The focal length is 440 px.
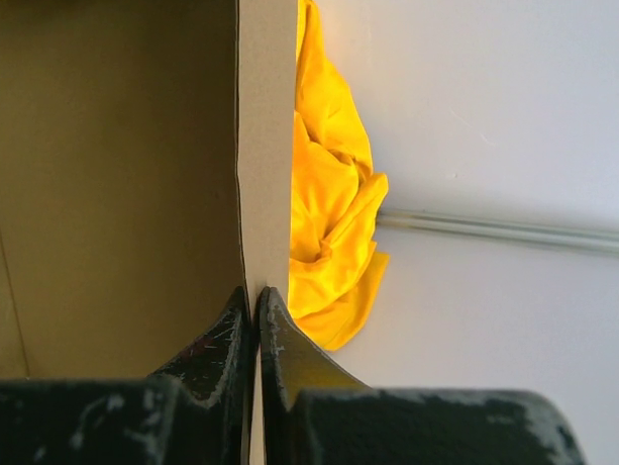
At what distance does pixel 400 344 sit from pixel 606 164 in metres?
0.403

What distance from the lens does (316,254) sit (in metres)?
0.617

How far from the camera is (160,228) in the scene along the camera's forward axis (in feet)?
0.607

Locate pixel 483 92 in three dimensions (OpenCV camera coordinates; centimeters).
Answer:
(24.2, -19.7, 63.8)

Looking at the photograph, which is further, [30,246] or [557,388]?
[557,388]

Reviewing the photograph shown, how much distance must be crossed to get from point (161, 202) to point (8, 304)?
5.25 inches

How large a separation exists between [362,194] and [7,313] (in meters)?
0.489

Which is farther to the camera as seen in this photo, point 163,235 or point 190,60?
point 163,235

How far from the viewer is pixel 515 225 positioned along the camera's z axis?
2.655ft

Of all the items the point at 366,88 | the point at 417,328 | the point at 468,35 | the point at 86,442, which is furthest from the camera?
the point at 417,328

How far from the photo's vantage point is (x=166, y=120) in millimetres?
168

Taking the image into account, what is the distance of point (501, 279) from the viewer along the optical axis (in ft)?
2.530

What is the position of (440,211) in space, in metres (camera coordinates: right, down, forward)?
(0.245, -0.039, 0.852)

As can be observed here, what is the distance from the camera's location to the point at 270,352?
90 mm

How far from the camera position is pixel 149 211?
0.184 meters

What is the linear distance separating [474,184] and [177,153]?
27.22 inches

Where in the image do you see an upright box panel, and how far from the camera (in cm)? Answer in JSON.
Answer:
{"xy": [92, 171], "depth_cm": 18.9}

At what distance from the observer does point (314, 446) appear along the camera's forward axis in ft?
0.105
